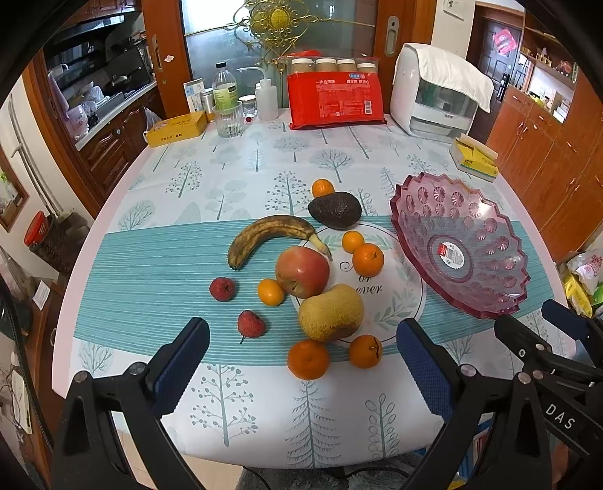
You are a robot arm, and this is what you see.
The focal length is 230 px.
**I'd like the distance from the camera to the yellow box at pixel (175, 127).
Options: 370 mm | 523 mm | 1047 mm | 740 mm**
523 mm

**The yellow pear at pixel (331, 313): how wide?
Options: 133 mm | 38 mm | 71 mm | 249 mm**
71 mm

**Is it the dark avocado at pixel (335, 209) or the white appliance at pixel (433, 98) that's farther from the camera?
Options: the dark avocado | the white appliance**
the white appliance

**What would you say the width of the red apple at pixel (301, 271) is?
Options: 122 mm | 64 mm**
64 mm

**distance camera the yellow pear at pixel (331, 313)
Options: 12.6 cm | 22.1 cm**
22.1 cm

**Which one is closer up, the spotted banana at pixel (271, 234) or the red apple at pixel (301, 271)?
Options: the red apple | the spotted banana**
the red apple

